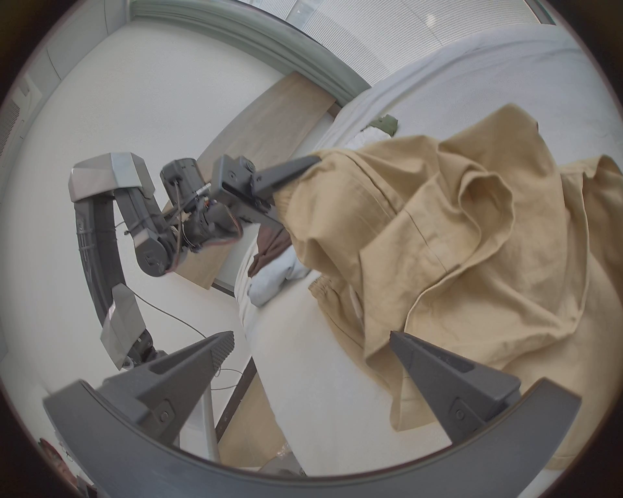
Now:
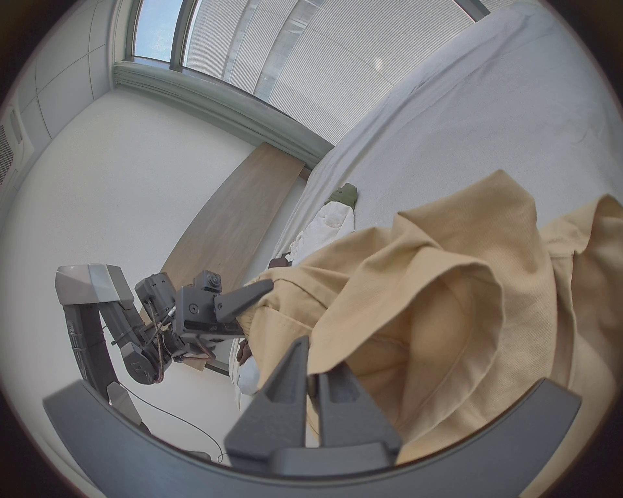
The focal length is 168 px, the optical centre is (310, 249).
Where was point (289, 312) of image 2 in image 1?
[345, 175]
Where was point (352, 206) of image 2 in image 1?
[391, 136]
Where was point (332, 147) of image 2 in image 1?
[369, 87]
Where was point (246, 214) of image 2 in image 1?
[268, 141]
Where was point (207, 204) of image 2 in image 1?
[228, 126]
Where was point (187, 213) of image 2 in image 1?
[206, 135]
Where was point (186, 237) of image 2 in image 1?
[204, 157]
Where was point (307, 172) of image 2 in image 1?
[337, 108]
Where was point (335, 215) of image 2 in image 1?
[373, 138]
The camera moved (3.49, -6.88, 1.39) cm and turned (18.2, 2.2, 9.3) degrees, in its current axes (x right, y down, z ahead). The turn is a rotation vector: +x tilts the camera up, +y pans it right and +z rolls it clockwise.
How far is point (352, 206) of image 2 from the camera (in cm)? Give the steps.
Same point in image 1: (391, 136)
Lens distortion: too large to triangulate
Depth by eye ≈ 35.9 cm
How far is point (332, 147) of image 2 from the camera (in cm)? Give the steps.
Same point in image 1: (369, 87)
Lens distortion: too large to triangulate
Depth by eye ≈ 110.3 cm
